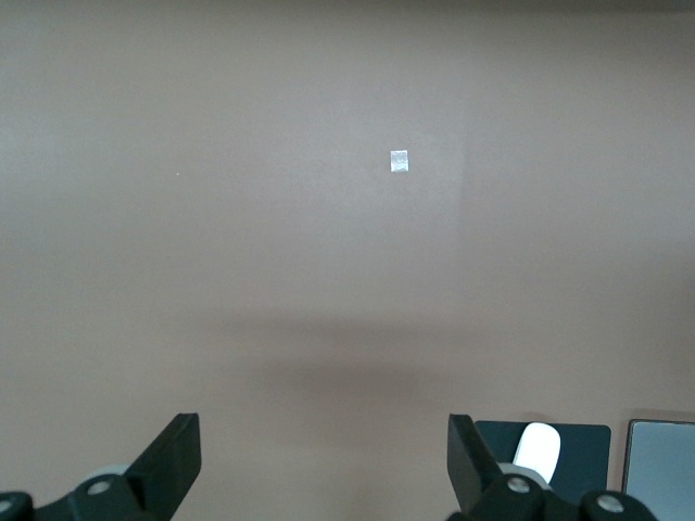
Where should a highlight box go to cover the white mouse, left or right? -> right
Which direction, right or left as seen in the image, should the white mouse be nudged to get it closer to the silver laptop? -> right
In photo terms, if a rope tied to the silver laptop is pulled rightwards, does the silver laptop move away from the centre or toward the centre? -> away from the centre
